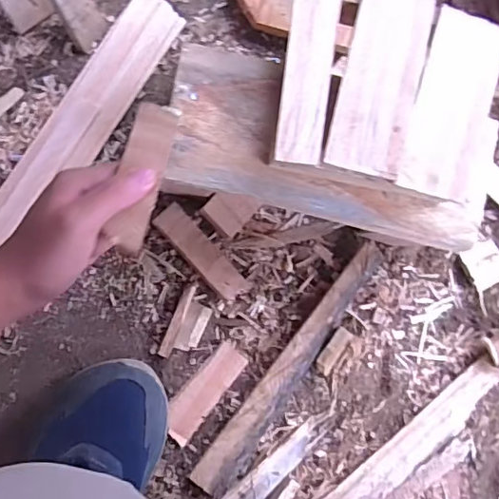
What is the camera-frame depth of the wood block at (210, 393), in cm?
51.7
